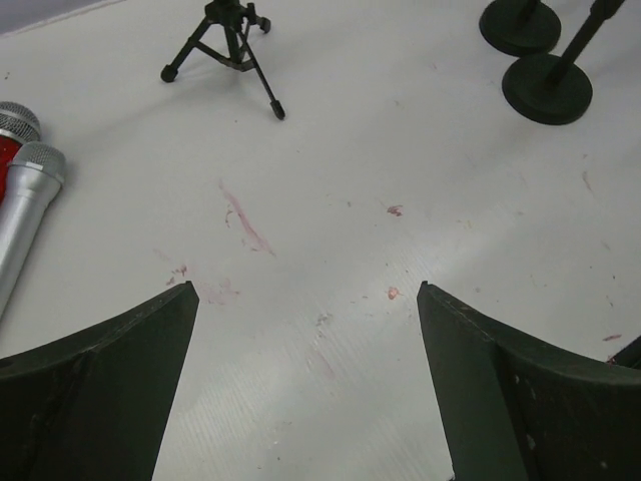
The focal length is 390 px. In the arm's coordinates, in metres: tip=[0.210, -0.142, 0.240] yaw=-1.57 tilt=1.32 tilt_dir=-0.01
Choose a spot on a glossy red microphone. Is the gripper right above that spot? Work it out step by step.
Glossy red microphone: pixel (18, 122)
Where the gripper would land: (308, 375)
Error right in the image ≈ -0.308 m
Error up in the image ≈ 0.245 m
Image right, in the arm's axes = (cos(yaw), sin(yaw)) = (cos(-1.57), sin(-1.57)) = (0.001, -1.000)
Image up, in the arm's axes = (-sin(yaw), cos(yaw)) = (1.000, 0.001)
Move = error right · image right + error up · image up = -0.308 · (0.001, -1.000) + 0.245 · (1.000, 0.001) = (0.245, 0.308) m
Goal = tip + move = (0.210, -0.142) + (0.245, 0.308) = (0.455, 0.166) m
Distance to move = √(0.245² + 0.308²) = 0.394 m
Lined up (within 0.02 m)? 0.394 ≥ 0.02, so no
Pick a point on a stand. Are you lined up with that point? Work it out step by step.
Stand: pixel (232, 17)
Where the gripper would land: (308, 375)
Error right in the image ≈ -0.085 m
Error up in the image ≈ 0.350 m
Image right, in the arm's axes = (cos(yaw), sin(yaw)) = (cos(-1.57), sin(-1.57)) = (0.001, -1.000)
Image up, in the arm's axes = (-sin(yaw), cos(yaw)) = (1.000, 0.001)
Move = error right · image right + error up · image up = -0.085 · (0.001, -1.000) + 0.350 · (1.000, 0.001) = (0.350, 0.085) m
Goal = tip + move = (0.210, -0.142) + (0.350, 0.085) = (0.560, -0.057) m
Distance to move = √(0.350² + 0.085²) = 0.360 m
Lined up (within 0.02 m)? 0.360 ≥ 0.02, so no
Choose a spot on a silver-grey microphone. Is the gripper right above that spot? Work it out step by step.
Silver-grey microphone: pixel (36, 169)
Where the gripper would land: (308, 375)
Error right in the image ≈ -0.272 m
Error up in the image ≈ 0.186 m
Image right, in the arm's axes = (cos(yaw), sin(yaw)) = (cos(-1.57), sin(-1.57)) = (0.001, -1.000)
Image up, in the arm's axes = (-sin(yaw), cos(yaw)) = (1.000, 0.001)
Move = error right · image right + error up · image up = -0.272 · (0.001, -1.000) + 0.186 · (1.000, 0.001) = (0.186, 0.272) m
Goal = tip + move = (0.210, -0.142) + (0.186, 0.272) = (0.396, 0.130) m
Distance to move = √(0.186² + 0.272²) = 0.330 m
Lined up (within 0.02 m)? 0.330 ≥ 0.02, so no
